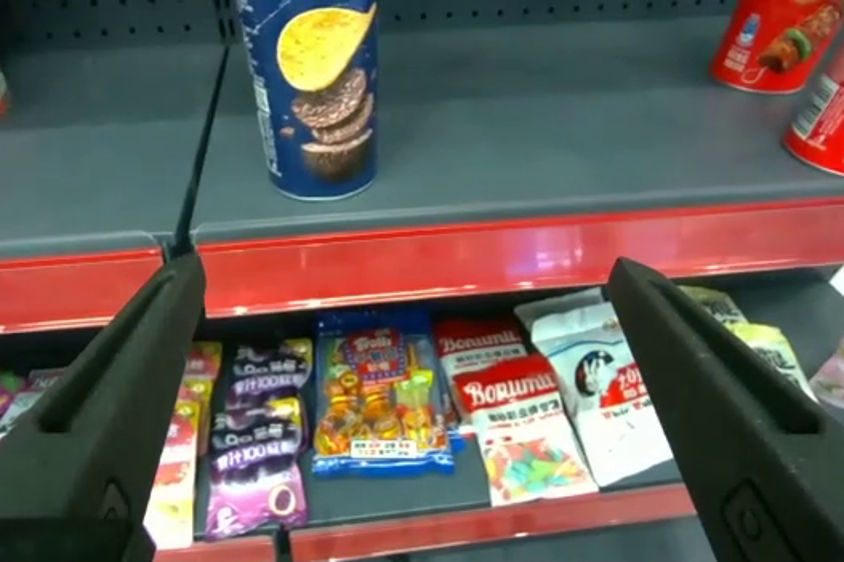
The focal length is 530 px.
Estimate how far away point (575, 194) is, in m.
0.292
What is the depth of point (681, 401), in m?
0.099
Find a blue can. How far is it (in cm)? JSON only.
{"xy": [309, 37], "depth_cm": 23.8}
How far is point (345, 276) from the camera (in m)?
0.282
